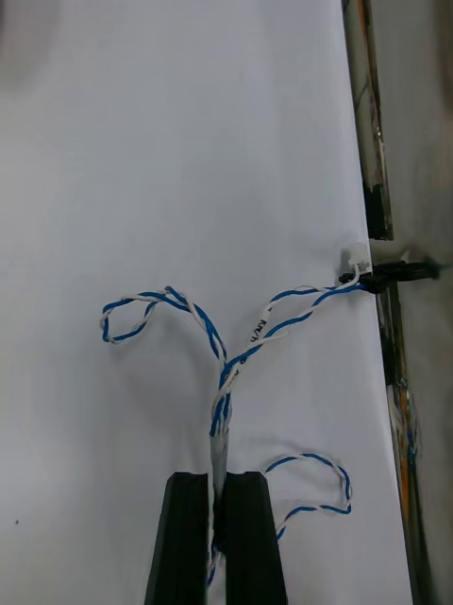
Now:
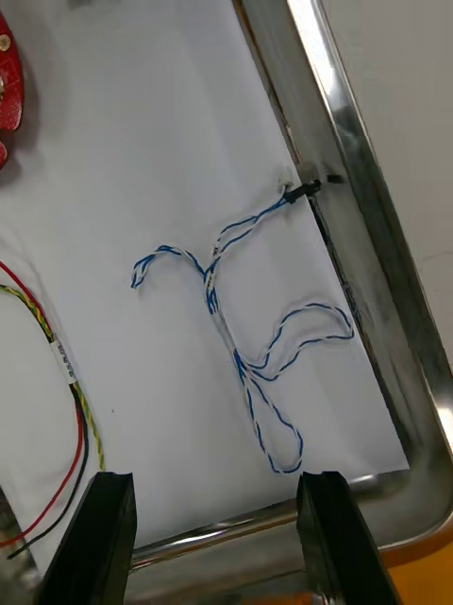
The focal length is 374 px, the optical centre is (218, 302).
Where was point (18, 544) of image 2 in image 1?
out of view
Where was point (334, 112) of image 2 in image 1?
out of view
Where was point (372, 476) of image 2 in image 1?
out of view
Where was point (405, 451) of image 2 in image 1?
out of view
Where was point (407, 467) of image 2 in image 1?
out of view
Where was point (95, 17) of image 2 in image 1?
out of view
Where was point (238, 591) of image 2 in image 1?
out of view
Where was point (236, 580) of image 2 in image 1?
out of view
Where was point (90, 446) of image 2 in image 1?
out of view
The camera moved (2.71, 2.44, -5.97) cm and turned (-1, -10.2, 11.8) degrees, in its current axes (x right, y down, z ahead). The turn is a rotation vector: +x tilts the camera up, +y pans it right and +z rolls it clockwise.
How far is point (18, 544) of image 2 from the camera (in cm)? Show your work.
Same point in image 1: out of view, so can't triangulate
Depth by eye ≈ 20.6 cm
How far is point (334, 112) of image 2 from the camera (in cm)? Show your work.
Same point in image 1: out of view, so can't triangulate
Depth by eye ≈ 13.6 cm
